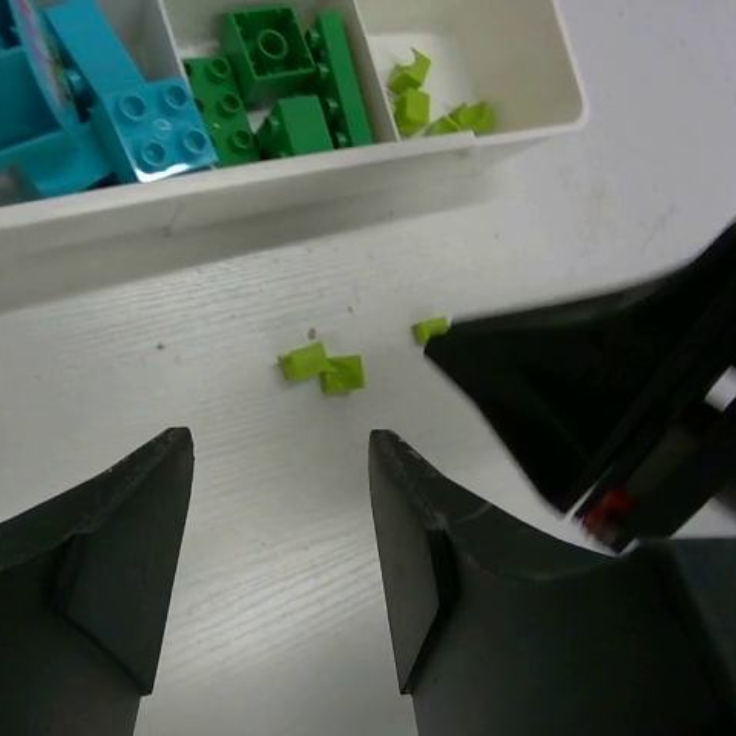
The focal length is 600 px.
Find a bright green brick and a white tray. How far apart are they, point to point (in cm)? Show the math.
Bright green brick: pixel (344, 376), depth: about 27.5 cm
White tray: pixel (503, 52), depth: about 31.1 cm
Offset across the image: about 19.0 cm
Depth offset = 31.1 - 27.5 = 3.6 cm
Total distance = sqrt(offset across the image^2 + depth offset^2) = sqrt(19.0^2 + 3.6^2) = 19.3 cm
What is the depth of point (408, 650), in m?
0.098
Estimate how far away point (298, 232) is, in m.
0.284
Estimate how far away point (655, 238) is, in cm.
38.8
